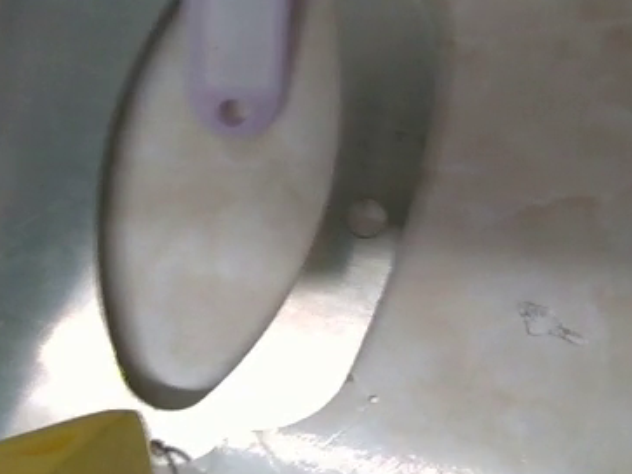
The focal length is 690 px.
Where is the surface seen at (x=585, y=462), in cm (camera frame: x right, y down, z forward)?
(6.4, 5.3, 15.9)

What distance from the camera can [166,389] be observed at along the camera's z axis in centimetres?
17.6

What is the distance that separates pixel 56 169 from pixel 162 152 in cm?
2.7

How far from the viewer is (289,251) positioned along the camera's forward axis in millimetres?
166

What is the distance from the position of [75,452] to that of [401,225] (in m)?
0.092

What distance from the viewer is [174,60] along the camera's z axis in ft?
0.540

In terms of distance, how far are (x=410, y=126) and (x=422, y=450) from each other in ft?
0.253

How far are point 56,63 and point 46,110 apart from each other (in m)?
0.012

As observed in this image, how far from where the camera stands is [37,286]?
17.9cm

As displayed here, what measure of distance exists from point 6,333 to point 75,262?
0.026 meters

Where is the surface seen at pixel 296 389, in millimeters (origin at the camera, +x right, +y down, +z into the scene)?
(-4, 36, 170)

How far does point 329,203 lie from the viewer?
0.532ft

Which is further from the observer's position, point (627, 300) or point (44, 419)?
point (44, 419)

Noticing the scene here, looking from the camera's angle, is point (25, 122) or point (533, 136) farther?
point (25, 122)

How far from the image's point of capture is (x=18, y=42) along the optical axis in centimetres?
17.2

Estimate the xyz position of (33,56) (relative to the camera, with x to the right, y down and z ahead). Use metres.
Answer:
(-0.067, -0.044, 0.172)

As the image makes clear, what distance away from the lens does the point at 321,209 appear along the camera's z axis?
163 mm

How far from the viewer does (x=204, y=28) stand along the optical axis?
16.1 cm

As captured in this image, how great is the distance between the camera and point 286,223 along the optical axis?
165 mm

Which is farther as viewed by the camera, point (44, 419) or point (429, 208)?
point (44, 419)

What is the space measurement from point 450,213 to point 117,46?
8.8 cm
